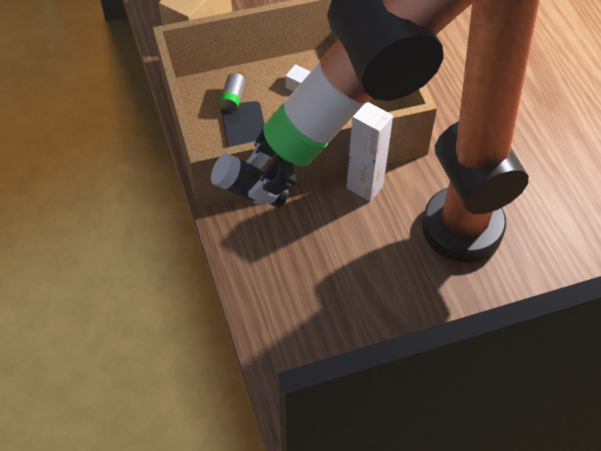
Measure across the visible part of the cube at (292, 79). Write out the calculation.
Actual span ≈ 4.4 cm
Edge pixels: (286, 87), (302, 68)
Apparent span = √((302 − 286)² + (87 − 68)²) = 25 px
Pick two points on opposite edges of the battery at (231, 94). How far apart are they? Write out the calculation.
Actual span ≈ 6.8 cm
Edge pixels: (226, 111), (238, 74)
Apparent span = √((238 − 226)² + (111 − 74)²) = 39 px
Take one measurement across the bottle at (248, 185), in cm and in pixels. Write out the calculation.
Actual span ≈ 4.0 cm
Edge pixels: (243, 197), (257, 168)
Apparent span = √((257 − 243)² + (197 − 168)²) = 32 px
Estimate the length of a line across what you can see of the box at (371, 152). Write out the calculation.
Actual span ≈ 5.7 cm
Edge pixels: (350, 149), (386, 154)
Apparent span = √((386 − 350)² + (154 − 149)²) = 36 px
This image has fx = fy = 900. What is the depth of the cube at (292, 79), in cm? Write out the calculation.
Depth = focal length × actual span / apparent span = 900 × 4.4 / 25 = 158.4 cm
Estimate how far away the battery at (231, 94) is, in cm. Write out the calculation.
Depth = focal length × actual span / apparent span = 900 × 6.8 / 39 = 156.9 cm
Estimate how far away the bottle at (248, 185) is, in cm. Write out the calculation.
Depth = focal length × actual span / apparent span = 900 × 4.0 / 32 = 112.5 cm
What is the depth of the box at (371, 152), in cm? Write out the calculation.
Depth = focal length × actual span / apparent span = 900 × 5.7 / 36 = 142.5 cm
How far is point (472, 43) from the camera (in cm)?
107.2
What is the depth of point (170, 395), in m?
2.18
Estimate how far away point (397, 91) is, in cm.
102.3
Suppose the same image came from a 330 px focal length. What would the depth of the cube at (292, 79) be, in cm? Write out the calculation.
Depth = focal length × actual span / apparent span = 330 × 4.4 / 25 = 58.1 cm
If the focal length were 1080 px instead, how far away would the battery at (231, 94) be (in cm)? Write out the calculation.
Depth = focal length × actual span / apparent span = 1080 × 6.8 / 39 = 188.3 cm
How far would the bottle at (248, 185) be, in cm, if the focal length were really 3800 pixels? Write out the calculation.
Depth = focal length × actual span / apparent span = 3800 × 4.0 / 32 = 475.0 cm
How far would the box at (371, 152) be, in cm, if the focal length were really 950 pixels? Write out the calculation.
Depth = focal length × actual span / apparent span = 950 × 5.7 / 36 = 150.4 cm
